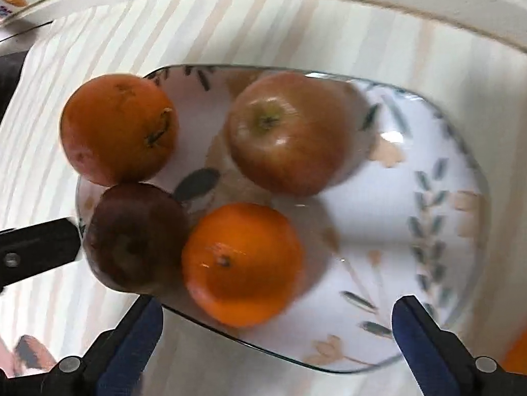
To get the large orange near (242, 256) over to the oval patterned plate near (398, 226), would it have to go right or left in the image?
Right

Is the 3 centimeters opening of the gripper wide enough for the large orange near (242, 256)? (Y/N)
N

